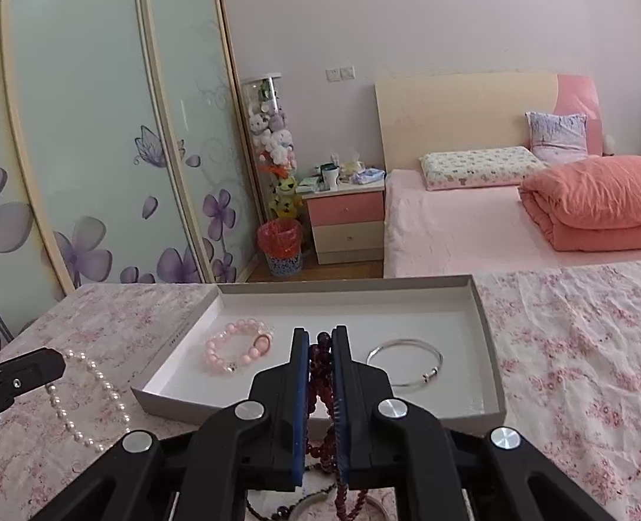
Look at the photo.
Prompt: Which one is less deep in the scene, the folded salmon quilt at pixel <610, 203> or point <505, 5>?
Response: the folded salmon quilt at pixel <610, 203>

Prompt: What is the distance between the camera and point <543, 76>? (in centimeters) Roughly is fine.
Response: 174 cm

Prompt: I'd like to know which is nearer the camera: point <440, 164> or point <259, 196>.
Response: point <440, 164>

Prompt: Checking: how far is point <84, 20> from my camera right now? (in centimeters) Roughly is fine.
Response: 93 cm

